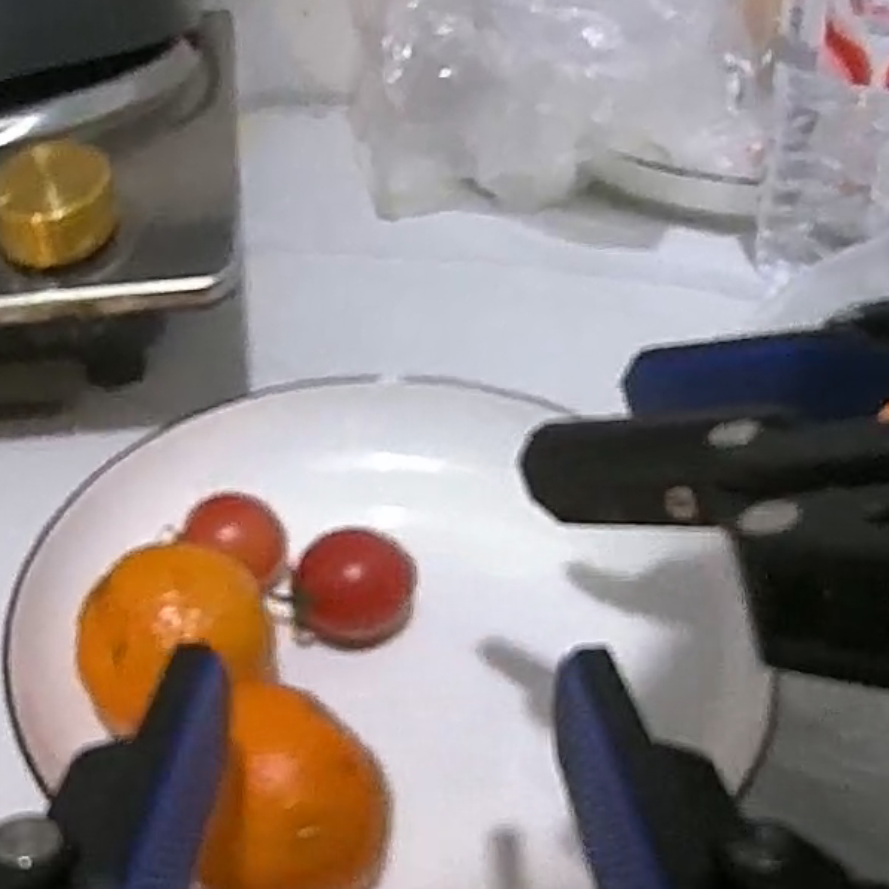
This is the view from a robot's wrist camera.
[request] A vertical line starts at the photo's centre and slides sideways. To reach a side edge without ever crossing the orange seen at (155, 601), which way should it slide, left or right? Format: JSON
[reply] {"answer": "right"}
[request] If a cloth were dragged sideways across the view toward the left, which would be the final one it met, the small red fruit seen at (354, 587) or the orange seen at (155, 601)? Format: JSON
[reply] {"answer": "the orange"}
